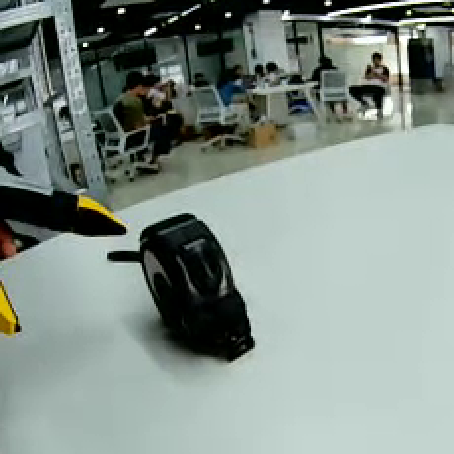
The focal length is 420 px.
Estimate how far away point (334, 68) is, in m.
5.176
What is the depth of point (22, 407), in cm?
25.0
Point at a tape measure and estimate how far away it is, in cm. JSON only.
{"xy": [196, 285], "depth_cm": 27.0}
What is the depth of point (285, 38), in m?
5.257
